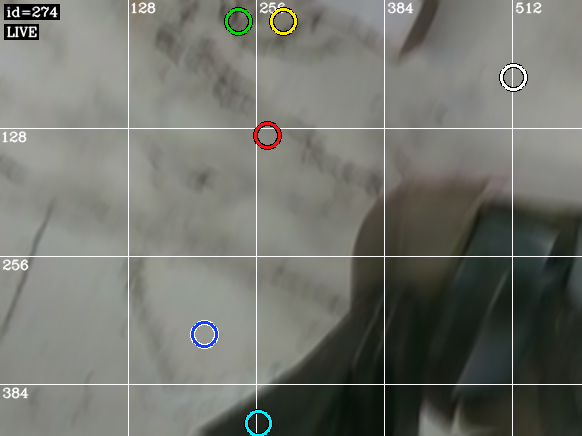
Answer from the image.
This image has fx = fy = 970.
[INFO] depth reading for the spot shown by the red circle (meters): 0.158
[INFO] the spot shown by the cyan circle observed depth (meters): 0.095
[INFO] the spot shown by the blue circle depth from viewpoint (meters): 0.178
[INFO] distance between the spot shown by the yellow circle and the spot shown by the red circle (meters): 0.019
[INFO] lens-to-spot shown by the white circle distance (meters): 0.141
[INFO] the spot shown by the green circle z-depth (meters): 0.151
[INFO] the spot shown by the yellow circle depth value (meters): 0.149
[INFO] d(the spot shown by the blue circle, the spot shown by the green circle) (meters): 0.057
